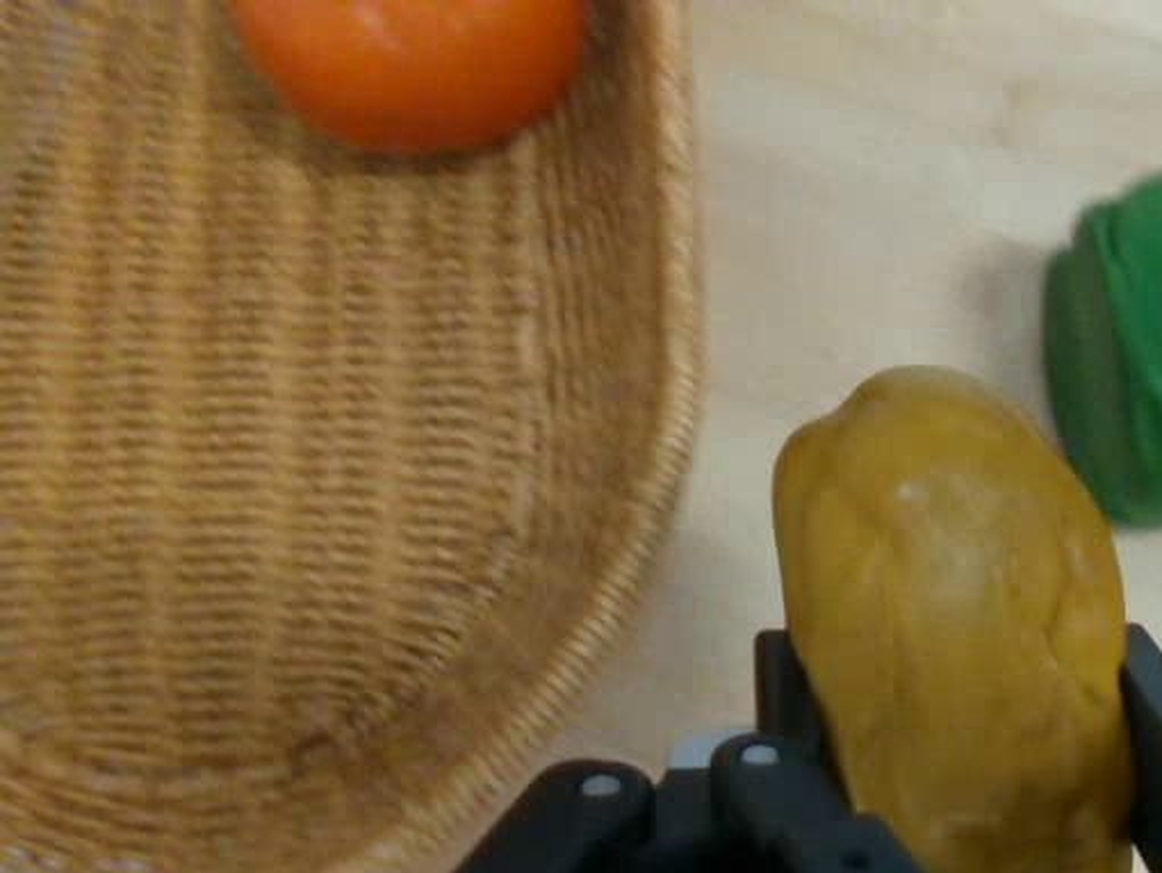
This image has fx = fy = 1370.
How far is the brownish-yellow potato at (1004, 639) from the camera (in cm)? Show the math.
True size ≈ 4.2 cm
Opposite edges: (804, 664), (1127, 624)
Size in pixels = √((1127 − 804)² + (664 − 624)²) = 325 px
Distance = focal length × true size / size in pixels = 1370 × 4.2 / 325 = 17.7 cm
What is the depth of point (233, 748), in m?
0.342
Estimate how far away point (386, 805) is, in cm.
30.0
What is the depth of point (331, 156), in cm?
38.8
